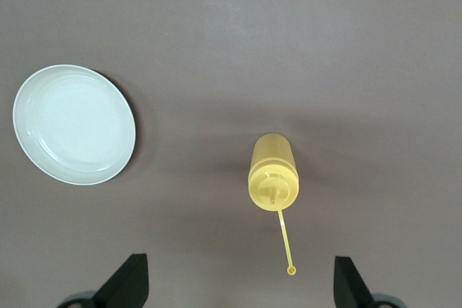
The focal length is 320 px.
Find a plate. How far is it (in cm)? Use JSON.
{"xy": [74, 122], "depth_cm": 52.8}
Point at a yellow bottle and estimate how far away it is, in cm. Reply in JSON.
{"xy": [272, 177], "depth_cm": 37.3}
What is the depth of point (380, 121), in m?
0.52
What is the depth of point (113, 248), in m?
0.59
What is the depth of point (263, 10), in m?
0.48
